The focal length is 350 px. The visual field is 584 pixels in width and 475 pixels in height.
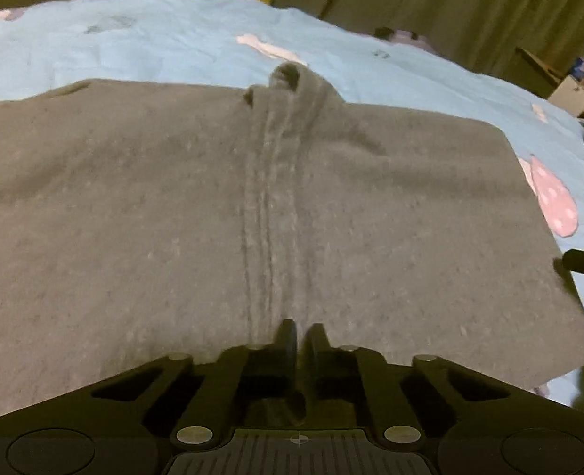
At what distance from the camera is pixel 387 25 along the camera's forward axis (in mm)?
1128

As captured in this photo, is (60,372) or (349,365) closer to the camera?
(349,365)

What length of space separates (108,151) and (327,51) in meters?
0.321

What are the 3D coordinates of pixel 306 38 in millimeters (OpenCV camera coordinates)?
(18, -266, 422)

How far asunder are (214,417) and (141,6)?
500mm

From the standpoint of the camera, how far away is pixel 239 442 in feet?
0.191

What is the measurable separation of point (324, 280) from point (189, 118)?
13.6cm

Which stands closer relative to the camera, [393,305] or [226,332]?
[226,332]

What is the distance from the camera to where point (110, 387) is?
74 mm

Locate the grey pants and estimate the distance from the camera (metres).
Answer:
(250, 219), 0.202 metres

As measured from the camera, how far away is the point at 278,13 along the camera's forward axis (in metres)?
0.464

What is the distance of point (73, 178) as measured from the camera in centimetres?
18.0

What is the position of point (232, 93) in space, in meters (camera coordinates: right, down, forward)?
(-0.043, -0.105, 0.241)

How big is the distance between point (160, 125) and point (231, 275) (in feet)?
0.361

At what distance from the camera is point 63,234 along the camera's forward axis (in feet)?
0.545

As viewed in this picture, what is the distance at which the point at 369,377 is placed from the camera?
8.3 centimetres

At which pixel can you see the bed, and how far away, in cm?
[156,40], 32.0 cm

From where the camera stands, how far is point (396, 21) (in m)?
1.113

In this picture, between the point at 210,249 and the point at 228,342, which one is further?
the point at 210,249
